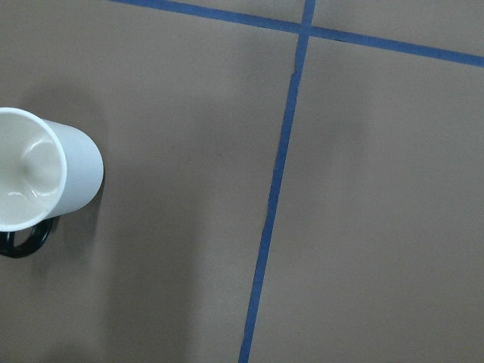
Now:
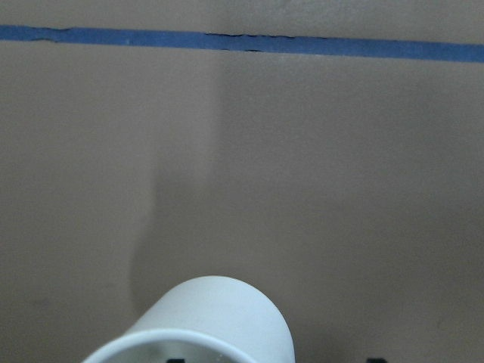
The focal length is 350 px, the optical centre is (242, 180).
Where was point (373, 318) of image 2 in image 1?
[154, 159]
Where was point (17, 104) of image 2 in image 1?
out of view
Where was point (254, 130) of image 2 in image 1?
[96, 46]
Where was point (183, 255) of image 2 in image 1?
[48, 117]
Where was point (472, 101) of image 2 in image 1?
[216, 41]
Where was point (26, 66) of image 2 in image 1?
out of view
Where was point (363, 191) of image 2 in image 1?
[154, 87]
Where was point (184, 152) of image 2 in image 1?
[53, 55]
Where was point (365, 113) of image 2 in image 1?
[159, 42]
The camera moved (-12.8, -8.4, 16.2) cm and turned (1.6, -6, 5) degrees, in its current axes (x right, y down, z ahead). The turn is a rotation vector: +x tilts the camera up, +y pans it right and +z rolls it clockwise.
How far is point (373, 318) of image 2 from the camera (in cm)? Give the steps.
In image 1: (154, 159)
Lens distortion: small
With the camera's turn undone = (154, 159) rotated by (-1.6, 6, -5) degrees = (191, 175)
Parallax in x = 191 - 373 = -182 px
Pixels from centre = 191 - 242 = -51 px
Depth = (focal length × move right - pixels from centre × move ahead) / parallax = (350 × (-12.8) - (-51) × 16.2) / (-182) = (-4480 - (-826.2)) / (-182) = -3653.8 / (-182) = 20.1 cm
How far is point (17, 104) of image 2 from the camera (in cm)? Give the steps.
In image 1: out of view, so can't triangulate
Estimated depth ≈ 22.6 cm
